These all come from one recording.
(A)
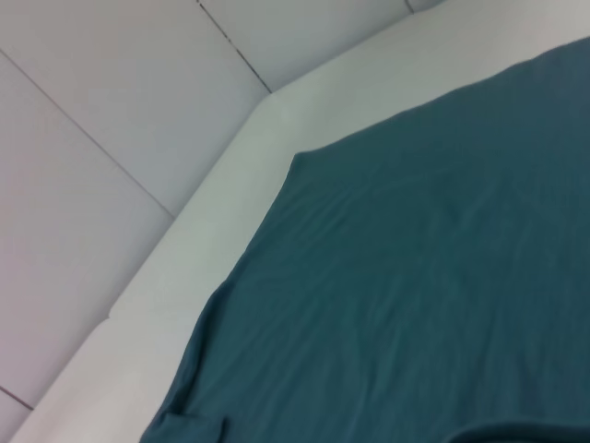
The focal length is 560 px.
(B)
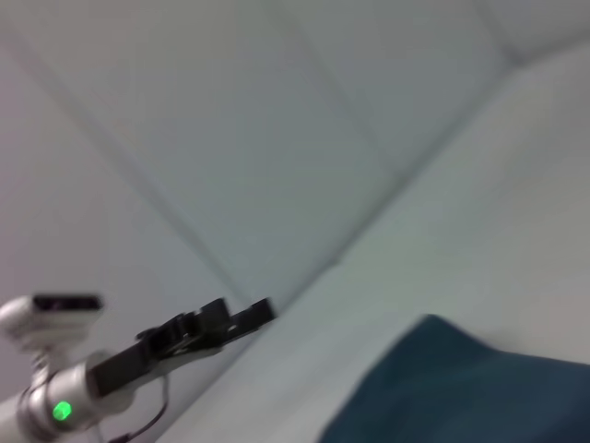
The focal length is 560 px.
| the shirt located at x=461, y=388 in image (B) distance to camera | 477 mm |
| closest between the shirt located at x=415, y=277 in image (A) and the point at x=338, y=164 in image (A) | the shirt located at x=415, y=277 in image (A) |
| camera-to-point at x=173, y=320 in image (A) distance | 680 mm |
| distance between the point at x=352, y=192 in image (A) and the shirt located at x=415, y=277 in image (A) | 190 mm |
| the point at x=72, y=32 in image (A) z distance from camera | 893 mm |
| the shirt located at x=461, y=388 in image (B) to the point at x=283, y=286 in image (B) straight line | 472 mm |
